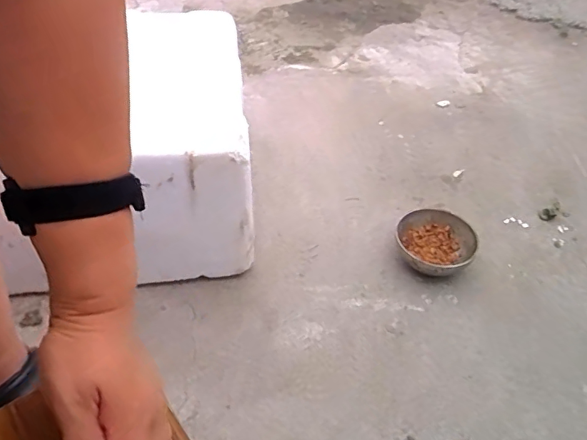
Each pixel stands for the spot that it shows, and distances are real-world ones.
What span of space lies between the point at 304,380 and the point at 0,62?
55.1 cm

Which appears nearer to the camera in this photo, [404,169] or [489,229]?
[489,229]

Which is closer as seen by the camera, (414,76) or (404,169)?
(404,169)

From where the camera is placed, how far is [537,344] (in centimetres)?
73.2

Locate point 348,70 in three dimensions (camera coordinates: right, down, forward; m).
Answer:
(0.147, -0.395, 1.323)

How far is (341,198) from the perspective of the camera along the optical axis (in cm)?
95.5

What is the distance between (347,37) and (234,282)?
945 mm

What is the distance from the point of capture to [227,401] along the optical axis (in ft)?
2.22

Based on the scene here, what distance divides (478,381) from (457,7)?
1378 millimetres

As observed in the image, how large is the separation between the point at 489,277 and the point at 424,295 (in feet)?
0.39

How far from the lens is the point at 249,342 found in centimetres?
73.4

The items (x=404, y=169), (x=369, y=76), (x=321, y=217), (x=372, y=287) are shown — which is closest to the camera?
(x=372, y=287)

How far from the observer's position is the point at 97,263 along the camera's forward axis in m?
0.30

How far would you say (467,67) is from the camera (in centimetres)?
135.2

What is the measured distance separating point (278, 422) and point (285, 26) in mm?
1199

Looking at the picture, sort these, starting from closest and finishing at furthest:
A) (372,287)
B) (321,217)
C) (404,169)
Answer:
(372,287) < (321,217) < (404,169)

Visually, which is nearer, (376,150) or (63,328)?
(63,328)

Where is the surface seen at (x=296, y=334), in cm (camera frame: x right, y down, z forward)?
(0.4, 17.0, 74.7)

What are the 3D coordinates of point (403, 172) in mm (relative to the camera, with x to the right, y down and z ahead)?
(228, -98, 1027)

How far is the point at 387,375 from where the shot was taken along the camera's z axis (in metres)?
0.70

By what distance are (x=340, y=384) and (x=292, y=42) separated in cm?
105.0

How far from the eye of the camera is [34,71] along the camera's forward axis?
258 mm

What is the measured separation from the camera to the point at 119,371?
303mm
